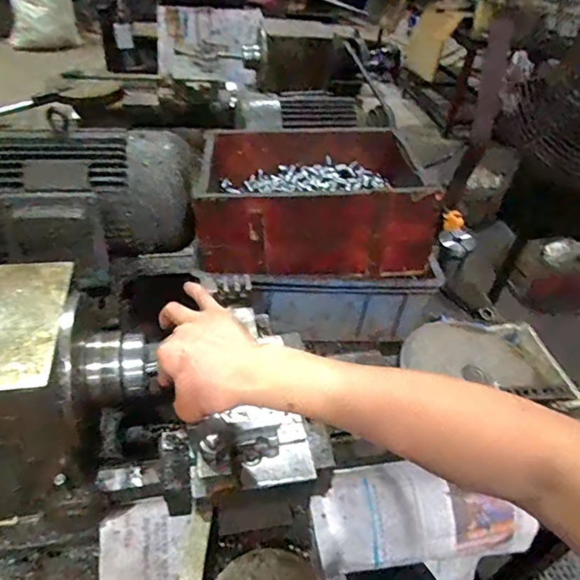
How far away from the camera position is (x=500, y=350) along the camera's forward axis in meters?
0.659

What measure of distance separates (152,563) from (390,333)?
50.8 centimetres

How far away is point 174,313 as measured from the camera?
0.435 meters

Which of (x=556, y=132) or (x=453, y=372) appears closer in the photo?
(x=453, y=372)

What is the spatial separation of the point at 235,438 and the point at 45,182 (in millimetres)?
467

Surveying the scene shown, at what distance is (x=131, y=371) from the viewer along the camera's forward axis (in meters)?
0.458

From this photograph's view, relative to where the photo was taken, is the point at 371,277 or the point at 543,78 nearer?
the point at 371,277

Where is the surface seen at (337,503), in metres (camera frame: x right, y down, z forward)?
(0.059, 0.262, 0.590)

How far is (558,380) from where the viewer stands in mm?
777

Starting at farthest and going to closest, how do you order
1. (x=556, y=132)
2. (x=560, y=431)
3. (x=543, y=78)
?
(x=543, y=78), (x=556, y=132), (x=560, y=431)

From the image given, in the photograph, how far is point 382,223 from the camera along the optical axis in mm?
697

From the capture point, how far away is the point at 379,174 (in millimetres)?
867

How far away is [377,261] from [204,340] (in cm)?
41.0

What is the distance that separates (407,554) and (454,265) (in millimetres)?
546

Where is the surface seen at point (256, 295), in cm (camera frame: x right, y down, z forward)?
(-5.2, 0.8, 75.0)

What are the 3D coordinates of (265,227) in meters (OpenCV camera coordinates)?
(-0.034, -0.089, 0.683)

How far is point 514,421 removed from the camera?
303 mm

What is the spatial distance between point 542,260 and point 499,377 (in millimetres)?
1697

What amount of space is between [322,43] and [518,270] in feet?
4.570

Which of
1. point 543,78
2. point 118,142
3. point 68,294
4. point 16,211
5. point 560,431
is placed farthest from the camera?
point 543,78

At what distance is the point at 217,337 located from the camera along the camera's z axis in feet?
1.317

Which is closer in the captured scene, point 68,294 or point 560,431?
point 560,431

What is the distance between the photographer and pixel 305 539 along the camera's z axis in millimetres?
451
